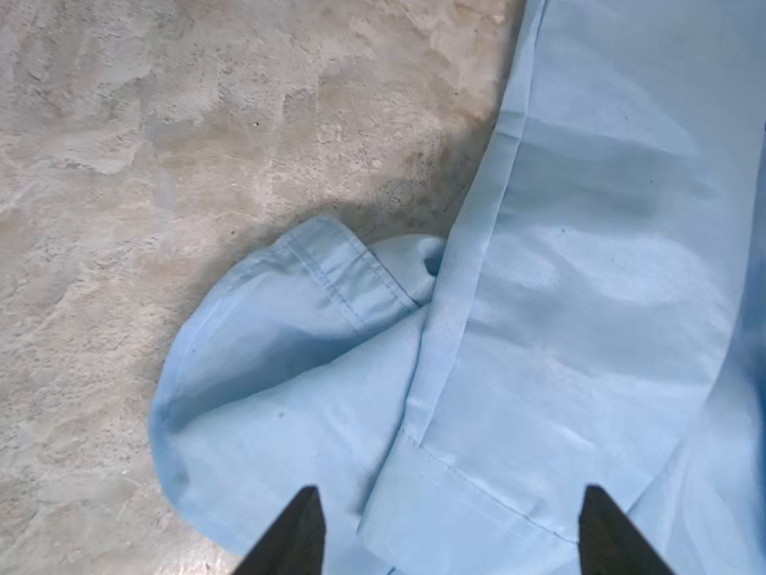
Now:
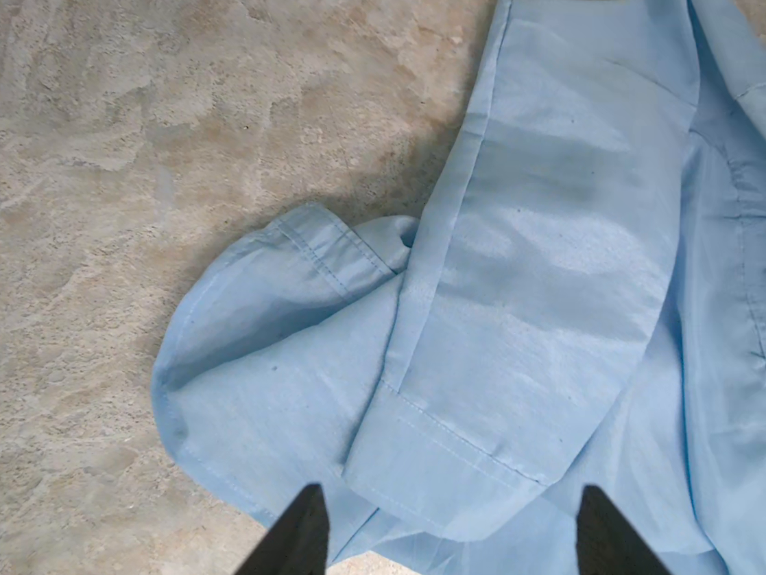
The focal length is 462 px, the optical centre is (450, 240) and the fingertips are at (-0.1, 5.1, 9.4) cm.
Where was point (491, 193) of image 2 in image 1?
[530, 209]
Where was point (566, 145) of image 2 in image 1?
[619, 147]
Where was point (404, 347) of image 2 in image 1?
[428, 394]
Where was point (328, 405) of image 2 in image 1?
[343, 455]
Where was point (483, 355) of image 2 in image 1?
[519, 406]
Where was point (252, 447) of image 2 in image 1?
[258, 496]
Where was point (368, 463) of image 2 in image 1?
[386, 522]
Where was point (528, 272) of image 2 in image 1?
[573, 306]
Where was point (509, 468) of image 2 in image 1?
[547, 530]
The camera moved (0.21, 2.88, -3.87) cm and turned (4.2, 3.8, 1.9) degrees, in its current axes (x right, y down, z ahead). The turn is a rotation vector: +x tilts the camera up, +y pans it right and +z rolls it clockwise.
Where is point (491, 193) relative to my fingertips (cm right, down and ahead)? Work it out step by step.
Same point in image 1: (530, 209)
Lens distortion: small
Without the rotation = (530, 209) rotated by (-4.2, -3.8, -1.9) degrees = (498, 241)
Disparity in y = 241 - 193 = 48 px
Pixels from centre = 241 - 240 = 1 px
Depth = (focal length * move down - pixels from centre * move ahead) / disparity = (462 * 2.88 - 1 * (-3.87)) / 48 = (1330.56 - (-3.87)) / 48 = 1334.43 / 48 = 27.8 cm
Right of the camera = (x - centre x) * depth / focal length = (491 - 450) * 27.8 / 462 = 2.5 cm
Down from the camera = (y - centre y) * depth / focal length = (193 - 240) * 27.8 / 462 = -2.8 cm
Offset = (right, down, depth) - fingertips = (2.5, -2.8, 27.8) - (-0.1, 5.1, 9.4) = (2.6, -7.9, 18.4) cm
If I closed now, would that point be between the fingertips? no
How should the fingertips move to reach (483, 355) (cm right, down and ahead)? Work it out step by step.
Same point in image 1: (519, 406)
Lens distortion: small
Without the rotation = (519, 406) rotated by (-4.2, -3.8, -1.9) degrees = (496, 442)
Disparity in y = 442 - 355 = 87 px
Pixels from centre = 442 - 240 = 202 px
Depth = (focal length * move down - pixels from centre * move ahead) / disparity = (462 * 2.88 - 202 * (-3.87)) / 87 = (1330.56 - (-781.74)) / 87 = 2112.3 / 87 = 24.3 cm
Right of the camera: about 1.8 cm
Down from the camera: about 5.6 cm
Offset = (right, down, depth) - fingertips = (1.8, 5.6, 24.3) - (-0.1, 5.1, 9.4) = (1.9, 0.5, 14.9) cm
If I closed now, would that point be between the fingertips? no
